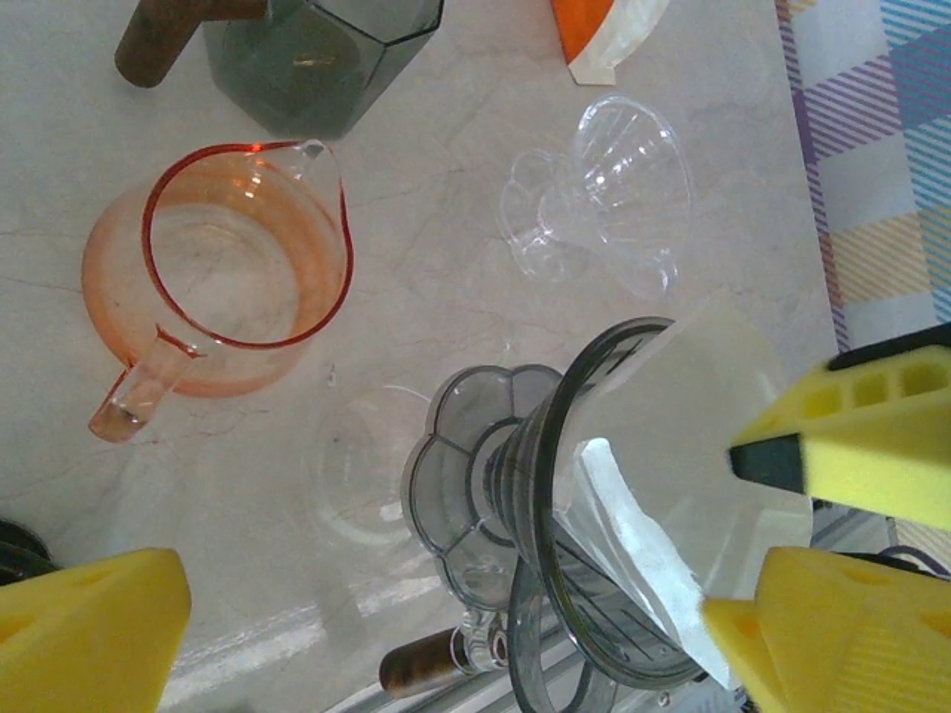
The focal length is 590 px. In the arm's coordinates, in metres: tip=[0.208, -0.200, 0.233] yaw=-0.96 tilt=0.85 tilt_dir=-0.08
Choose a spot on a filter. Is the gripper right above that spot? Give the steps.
Filter: pixel (639, 542)
Spot straight below the gripper: (191, 502)
Offset right in the picture ≈ 0.061 m
Offset up in the picture ≈ -0.001 m
Picture right, in the arm's axes = (cos(yaw), sin(yaw)) = (cos(-0.96), sin(-0.96)) = (0.574, -0.819)
Picture up, in the arm's axes = (-sin(yaw), cos(yaw)) = (0.819, 0.574)
Move = offset right · picture right + offset up · picture up = 0.061 · (0.574, -0.819) + (-0.001) · (0.819, 0.574) = (0.034, -0.051) m
Goal = tip + move = (0.208, -0.200) + (0.034, -0.051) = (0.242, -0.251) m
Length of the move = √(0.034² + (-0.051)²) = 0.061 m
Lined up (within 0.02 m)? 0.061 ≥ 0.02, so no
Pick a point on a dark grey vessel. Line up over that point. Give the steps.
Dark grey vessel: pixel (320, 51)
Spot straight below the gripper: (191, 502)
Offset right in the picture ≈ 0.022 m
Offset up in the picture ≈ 0.188 m
Picture right, in the arm's axes = (cos(yaw), sin(yaw)) = (cos(-0.96), sin(-0.96)) = (0.574, -0.819)
Picture up, in the arm's axes = (-sin(yaw), cos(yaw)) = (0.819, 0.574)
Move = offset right · picture right + offset up · picture up = 0.022 · (0.574, -0.819) + 0.188 · (0.819, 0.574) = (0.167, 0.090) m
Goal = tip + move = (0.208, -0.200) + (0.167, 0.090) = (0.375, -0.110) m
Length of the move = √(0.167² + 0.090²) = 0.190 m
Lined up before moving (within 0.02 m)? 0.190 ≥ 0.02, so no
